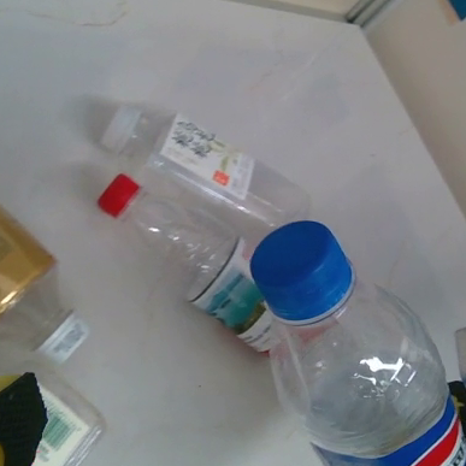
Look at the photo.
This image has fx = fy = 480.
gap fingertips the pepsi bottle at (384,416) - 102 mm
